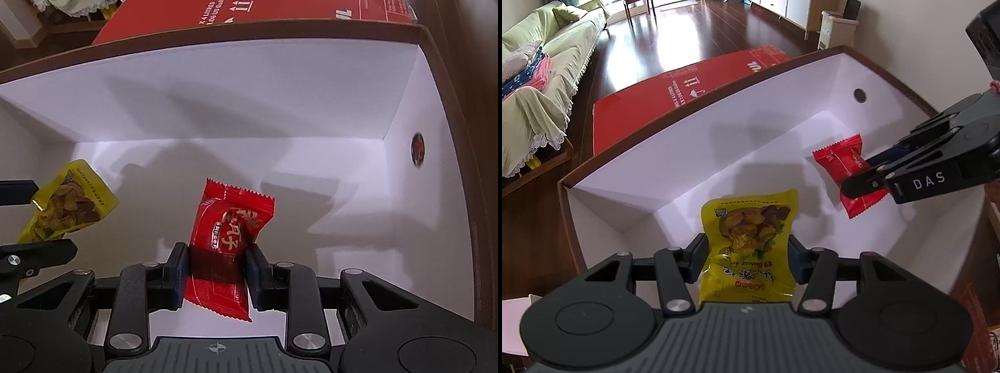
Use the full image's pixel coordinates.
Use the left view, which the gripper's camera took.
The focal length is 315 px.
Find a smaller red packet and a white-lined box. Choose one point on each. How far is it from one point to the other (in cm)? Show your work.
Smaller red packet: pixel (229, 234), depth ≈ 12.3 cm
White-lined box: pixel (201, 104), depth ≈ 21.6 cm
Offset across the image ≈ 7.5 cm
Depth offset = 21.6 − 12.3 = 9.3 cm
Distance = √(offset across the image² + depth offset²) = √(7.5² + 9.3²) = 11.9 cm
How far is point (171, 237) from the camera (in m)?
0.227
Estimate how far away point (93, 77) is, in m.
0.195
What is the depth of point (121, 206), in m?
0.247
